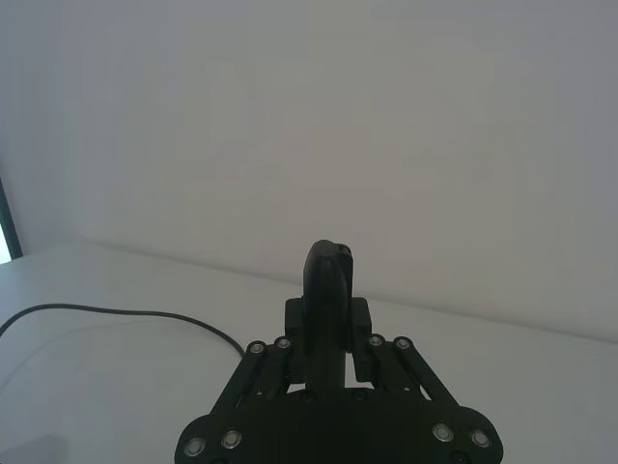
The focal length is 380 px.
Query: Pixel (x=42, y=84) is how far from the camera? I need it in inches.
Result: 22.1 in
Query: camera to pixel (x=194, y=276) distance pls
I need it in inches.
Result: 20.6 in
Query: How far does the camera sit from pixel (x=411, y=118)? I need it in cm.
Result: 40.0 cm
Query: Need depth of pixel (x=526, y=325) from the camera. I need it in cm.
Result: 44.4 cm
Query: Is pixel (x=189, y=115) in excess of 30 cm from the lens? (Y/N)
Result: Y
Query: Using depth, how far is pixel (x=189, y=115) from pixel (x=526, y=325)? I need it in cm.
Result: 48.8 cm
